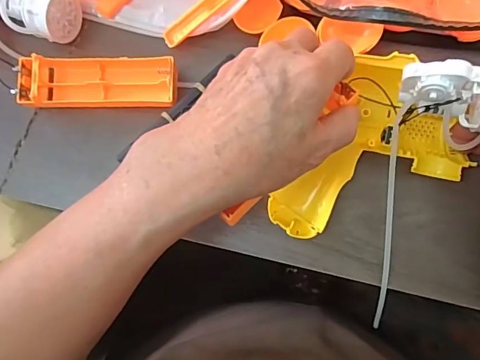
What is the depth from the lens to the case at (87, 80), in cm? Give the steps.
Opposite edges: (16, 80), (177, 83)
True span across the view ~ 11.5 cm
Span in the image = sqrt((177 - 16)**2 + (83 - 80)**2) = 161 px
Focal length ~ 420 px
Depth = focal length * true span / span in the image = 420 * 11.5 / 161 = 30.0 cm
